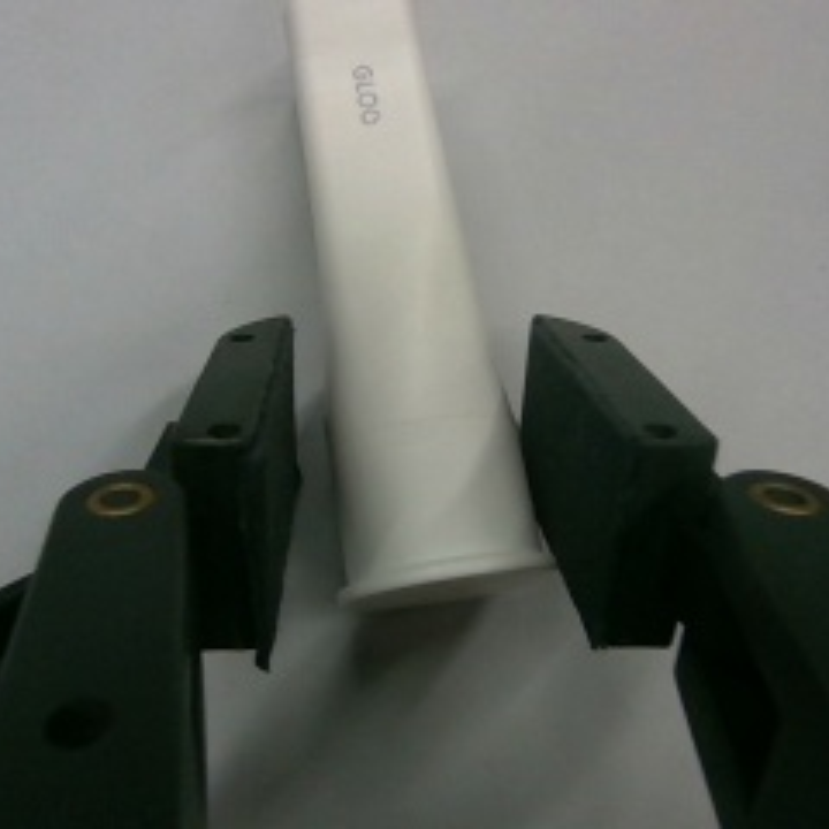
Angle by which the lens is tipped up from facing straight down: 22 deg
